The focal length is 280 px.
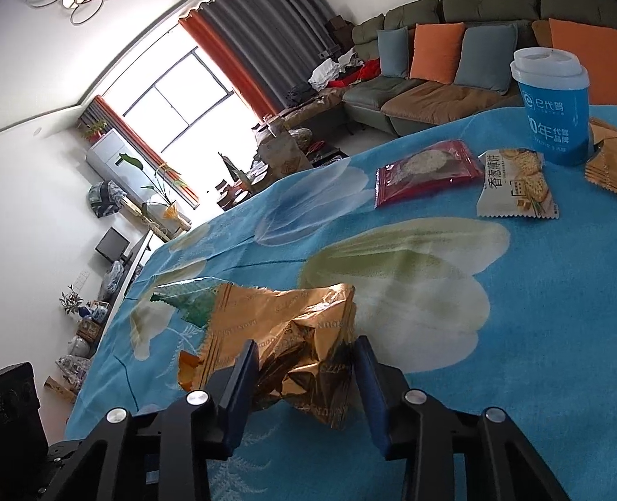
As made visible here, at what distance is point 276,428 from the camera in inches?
4.83

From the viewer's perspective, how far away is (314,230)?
0.741ft

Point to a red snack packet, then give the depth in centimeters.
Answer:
(429, 173), 18.7 centimeters

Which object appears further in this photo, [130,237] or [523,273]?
[130,237]

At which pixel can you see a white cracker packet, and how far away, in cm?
(515, 183), 12.9 cm

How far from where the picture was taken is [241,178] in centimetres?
124.1

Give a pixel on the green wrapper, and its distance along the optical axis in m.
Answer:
[189, 302], 0.198 m

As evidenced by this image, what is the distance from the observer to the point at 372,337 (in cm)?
13.2

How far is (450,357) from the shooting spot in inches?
4.02

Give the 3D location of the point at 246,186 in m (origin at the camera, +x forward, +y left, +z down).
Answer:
(1.223, 0.278, -0.294)

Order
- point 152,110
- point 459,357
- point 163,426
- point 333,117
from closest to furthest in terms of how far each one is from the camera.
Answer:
point 163,426 → point 459,357 → point 333,117 → point 152,110

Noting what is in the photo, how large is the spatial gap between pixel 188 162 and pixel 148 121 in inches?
36.26

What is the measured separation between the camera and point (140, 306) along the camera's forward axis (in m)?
0.337

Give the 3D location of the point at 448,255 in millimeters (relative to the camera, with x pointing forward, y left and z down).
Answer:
(139, -76, 1)

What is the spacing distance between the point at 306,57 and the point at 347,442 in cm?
383.8

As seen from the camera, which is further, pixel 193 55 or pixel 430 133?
pixel 193 55

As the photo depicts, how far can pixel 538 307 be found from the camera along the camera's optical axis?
9.0cm

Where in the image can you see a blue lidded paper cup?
(555, 110)

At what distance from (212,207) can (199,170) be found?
958 mm

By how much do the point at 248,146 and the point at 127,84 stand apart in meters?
2.124

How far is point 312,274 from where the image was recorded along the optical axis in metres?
0.189
